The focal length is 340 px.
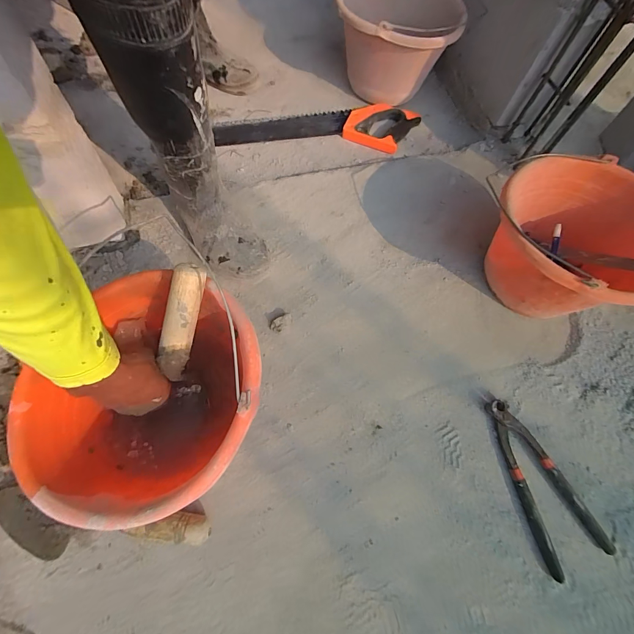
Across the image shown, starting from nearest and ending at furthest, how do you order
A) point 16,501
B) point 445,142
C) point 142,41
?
point 142,41 → point 16,501 → point 445,142

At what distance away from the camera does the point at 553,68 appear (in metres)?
0.63

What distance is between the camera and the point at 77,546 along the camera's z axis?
0.42m

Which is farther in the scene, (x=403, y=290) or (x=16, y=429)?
(x=403, y=290)

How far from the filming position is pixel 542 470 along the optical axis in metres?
0.47

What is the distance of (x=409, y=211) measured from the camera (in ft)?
2.20

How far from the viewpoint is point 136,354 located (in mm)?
367

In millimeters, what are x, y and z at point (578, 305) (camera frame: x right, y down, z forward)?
(376, -17, 491)

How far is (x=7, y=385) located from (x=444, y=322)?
25.91 inches

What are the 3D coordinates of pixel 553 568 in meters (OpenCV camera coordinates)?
(0.294, 0.314, 0.426)

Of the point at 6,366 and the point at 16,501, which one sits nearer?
the point at 16,501

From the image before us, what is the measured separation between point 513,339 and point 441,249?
0.20m

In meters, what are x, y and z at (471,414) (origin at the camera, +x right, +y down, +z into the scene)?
(0.225, 0.142, 0.500)

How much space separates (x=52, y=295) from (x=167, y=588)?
376 mm

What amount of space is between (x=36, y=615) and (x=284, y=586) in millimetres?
283

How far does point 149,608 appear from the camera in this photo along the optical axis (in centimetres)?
39.9

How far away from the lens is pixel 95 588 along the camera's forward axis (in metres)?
0.40

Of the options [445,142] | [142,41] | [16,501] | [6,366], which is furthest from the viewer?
[445,142]

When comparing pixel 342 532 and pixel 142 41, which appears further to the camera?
pixel 342 532

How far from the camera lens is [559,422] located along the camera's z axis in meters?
0.51

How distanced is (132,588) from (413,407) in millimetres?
418

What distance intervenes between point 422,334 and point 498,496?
243mm

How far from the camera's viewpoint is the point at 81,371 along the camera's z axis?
0.987ft
